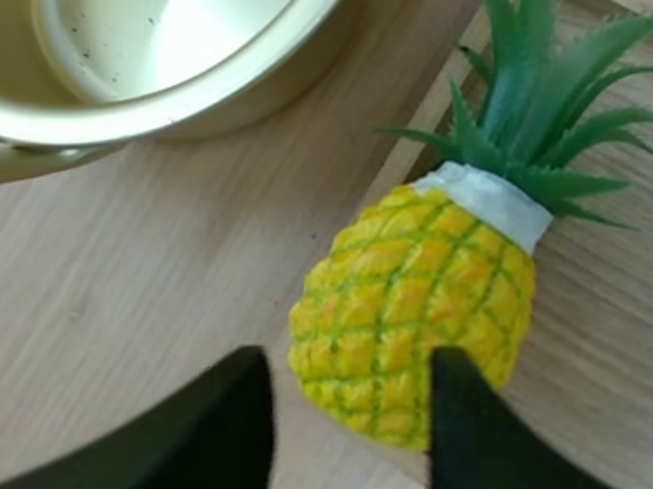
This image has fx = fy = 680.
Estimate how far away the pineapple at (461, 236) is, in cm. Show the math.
Actual size ~ 12.1 cm
Edges: (335, 417), (613, 19)
Size in the image = sqrt((613 - 335)**2 + (417 - 19)**2) = 485 px
Depth = focal length * actual size / size in the image = 680 * 12.1 / 485 = 17.0 cm
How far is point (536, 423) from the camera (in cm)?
20.3
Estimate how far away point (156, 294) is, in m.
0.23
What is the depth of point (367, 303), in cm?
15.8
